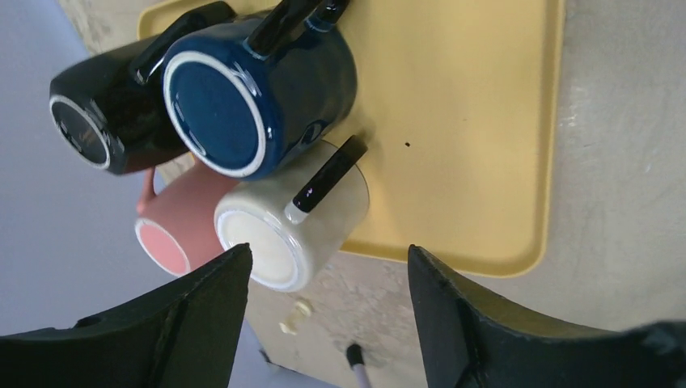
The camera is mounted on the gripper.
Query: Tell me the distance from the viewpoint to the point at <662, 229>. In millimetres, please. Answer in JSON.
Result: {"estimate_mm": 193}
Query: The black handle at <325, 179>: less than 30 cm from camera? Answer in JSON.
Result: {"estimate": true}
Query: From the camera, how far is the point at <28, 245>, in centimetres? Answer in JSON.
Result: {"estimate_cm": 34.2}
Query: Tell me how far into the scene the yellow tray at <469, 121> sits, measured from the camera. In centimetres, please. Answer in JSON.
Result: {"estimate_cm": 20.8}
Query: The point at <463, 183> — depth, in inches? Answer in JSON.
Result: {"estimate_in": 9.1}
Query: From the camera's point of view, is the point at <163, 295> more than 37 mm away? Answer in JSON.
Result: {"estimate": true}
